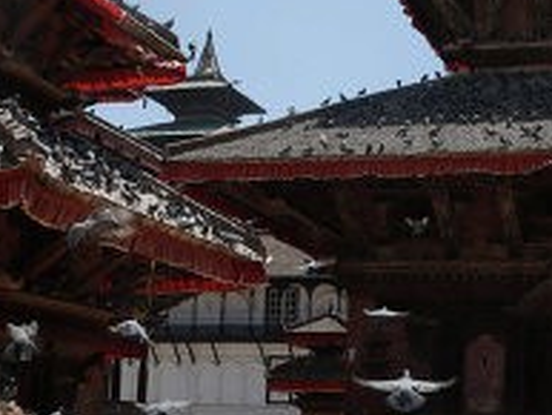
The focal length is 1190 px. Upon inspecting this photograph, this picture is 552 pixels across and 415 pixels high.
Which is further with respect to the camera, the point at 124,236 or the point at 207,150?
the point at 207,150

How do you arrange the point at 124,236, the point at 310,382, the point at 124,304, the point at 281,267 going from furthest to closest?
the point at 281,267 → the point at 310,382 → the point at 124,304 → the point at 124,236

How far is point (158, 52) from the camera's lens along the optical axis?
69.3 ft

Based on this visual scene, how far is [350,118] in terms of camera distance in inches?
943

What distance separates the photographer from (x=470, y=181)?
70.3 ft

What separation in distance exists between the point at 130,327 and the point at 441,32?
13571 mm

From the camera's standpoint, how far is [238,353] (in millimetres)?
46506

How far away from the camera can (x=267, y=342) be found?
149 feet

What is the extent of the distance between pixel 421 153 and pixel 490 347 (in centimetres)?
426

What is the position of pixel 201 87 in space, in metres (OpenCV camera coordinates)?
(-3.63, -6.04, 62.20)

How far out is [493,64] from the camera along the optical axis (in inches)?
1015

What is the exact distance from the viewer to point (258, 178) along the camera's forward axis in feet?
71.8

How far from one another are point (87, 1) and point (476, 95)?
8.55 m

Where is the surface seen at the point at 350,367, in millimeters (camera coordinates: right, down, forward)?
(1440, 3116, 23078)

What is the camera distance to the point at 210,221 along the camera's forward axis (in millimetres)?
20093

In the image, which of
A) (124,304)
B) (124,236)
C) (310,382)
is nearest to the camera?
(124,236)

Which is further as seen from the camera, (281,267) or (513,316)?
(281,267)

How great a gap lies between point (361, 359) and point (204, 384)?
24.9m

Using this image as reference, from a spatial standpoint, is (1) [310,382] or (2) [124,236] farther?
(1) [310,382]

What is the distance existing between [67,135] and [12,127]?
2.21 meters

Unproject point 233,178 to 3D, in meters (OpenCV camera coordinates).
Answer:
(-0.75, -0.51, 22.09)

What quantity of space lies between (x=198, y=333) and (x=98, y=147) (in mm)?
27780

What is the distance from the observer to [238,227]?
834 inches
